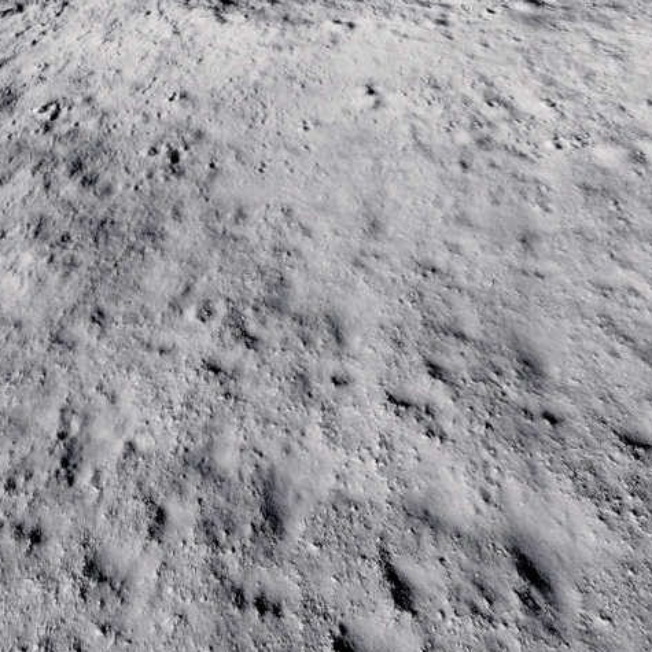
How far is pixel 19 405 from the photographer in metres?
9.56

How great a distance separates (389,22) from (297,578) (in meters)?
25.4

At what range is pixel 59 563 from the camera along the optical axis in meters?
7.19

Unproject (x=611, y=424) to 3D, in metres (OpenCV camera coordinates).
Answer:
(5.18, 1.79, 7.76)

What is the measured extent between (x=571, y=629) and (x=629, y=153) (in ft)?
44.6

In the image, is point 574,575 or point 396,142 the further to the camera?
point 396,142

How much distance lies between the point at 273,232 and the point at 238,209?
174 centimetres

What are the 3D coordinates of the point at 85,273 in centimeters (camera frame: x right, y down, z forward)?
(-653, -142, 1225)

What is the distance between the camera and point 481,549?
21.7ft

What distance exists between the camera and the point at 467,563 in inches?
256

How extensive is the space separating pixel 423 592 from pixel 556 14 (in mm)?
24800

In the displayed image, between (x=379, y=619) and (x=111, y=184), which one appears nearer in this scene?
(x=379, y=619)

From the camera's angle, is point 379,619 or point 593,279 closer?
point 379,619

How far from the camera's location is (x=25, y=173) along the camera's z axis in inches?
639

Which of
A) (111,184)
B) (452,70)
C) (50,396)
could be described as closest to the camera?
(50,396)

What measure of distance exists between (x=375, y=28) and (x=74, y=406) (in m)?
22.7

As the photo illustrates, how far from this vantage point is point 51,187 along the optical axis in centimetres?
1543

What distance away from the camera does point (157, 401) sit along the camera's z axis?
9224 millimetres

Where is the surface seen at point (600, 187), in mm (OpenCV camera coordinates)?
(8045, -4053, 12569)

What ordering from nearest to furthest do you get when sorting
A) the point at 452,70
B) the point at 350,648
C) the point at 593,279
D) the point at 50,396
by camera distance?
the point at 350,648 < the point at 50,396 < the point at 593,279 < the point at 452,70

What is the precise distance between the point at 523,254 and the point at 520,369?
12.5 ft

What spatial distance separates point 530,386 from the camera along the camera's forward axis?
28.0 feet

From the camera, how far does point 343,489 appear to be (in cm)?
754
